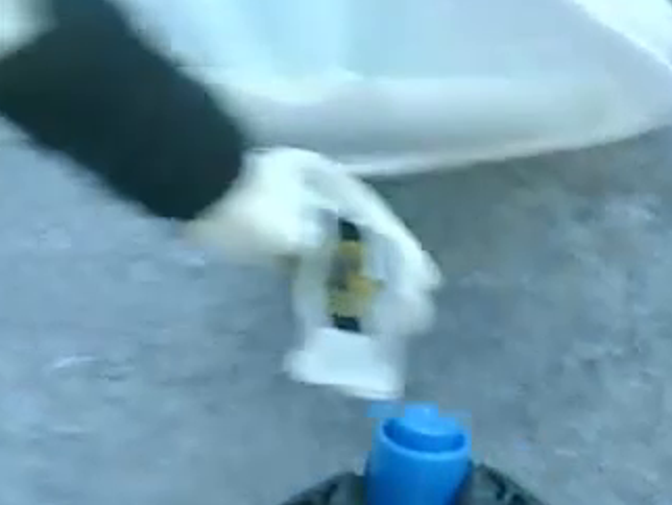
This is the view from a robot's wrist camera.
Query: Work out whether the point at <408, 201> or the point at <408, 472> is the more distant one.
Result: the point at <408, 201>
Query: Is it the point at <193, 378> or the point at <7, 228> that's farther from the camera?
Result: the point at <7, 228>
Query: How long would a straight line from the point at <408, 472> to the point at <247, 355> be?
Result: 18.4 cm
Query: distance from camera to the point at <163, 303>?
Result: 31.3 cm
Query: How far does the point at <7, 228> sit from the point at <297, 443>?
Result: 14.2 cm
